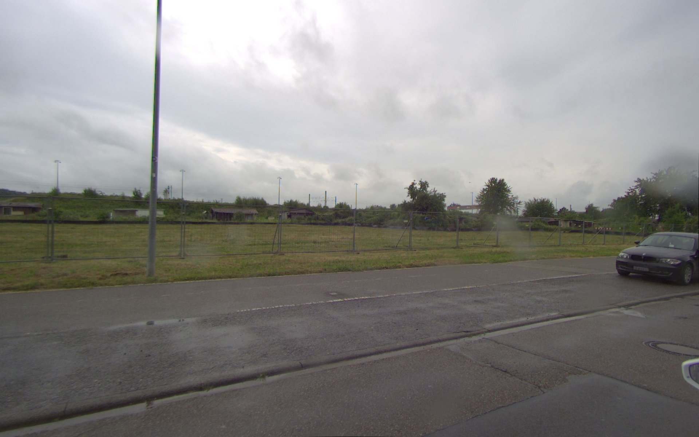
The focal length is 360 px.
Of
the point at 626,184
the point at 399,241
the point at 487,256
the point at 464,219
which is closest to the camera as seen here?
the point at 487,256

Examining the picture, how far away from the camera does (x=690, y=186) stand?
61817mm

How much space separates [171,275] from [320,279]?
336 centimetres

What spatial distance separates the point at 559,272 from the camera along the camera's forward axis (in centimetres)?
1040

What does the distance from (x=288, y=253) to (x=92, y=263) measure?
5365 millimetres

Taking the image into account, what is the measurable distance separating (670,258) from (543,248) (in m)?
7.12

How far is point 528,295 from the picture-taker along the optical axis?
24.1ft

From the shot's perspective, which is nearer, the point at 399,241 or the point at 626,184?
the point at 399,241

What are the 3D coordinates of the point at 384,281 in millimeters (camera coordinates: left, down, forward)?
(-741, 1350, 8317)

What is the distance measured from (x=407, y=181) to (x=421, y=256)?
53.6 m

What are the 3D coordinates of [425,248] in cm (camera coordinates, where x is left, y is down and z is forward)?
(-319, 116, 1554)

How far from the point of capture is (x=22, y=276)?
277 inches

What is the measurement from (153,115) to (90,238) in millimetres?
11174

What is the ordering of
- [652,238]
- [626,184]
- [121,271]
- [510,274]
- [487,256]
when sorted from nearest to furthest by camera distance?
[121,271] < [510,274] < [652,238] < [487,256] < [626,184]

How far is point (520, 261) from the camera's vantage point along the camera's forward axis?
12.5 metres

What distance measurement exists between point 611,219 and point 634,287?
68987mm

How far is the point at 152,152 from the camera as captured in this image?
331 inches

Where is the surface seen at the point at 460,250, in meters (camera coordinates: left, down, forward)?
(-4.75, 1.21, 15.71)

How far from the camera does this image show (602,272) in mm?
10804

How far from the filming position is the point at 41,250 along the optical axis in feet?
39.0

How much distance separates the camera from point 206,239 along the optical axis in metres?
18.2

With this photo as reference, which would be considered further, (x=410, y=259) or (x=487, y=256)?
(x=487, y=256)

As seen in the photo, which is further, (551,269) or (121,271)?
(551,269)
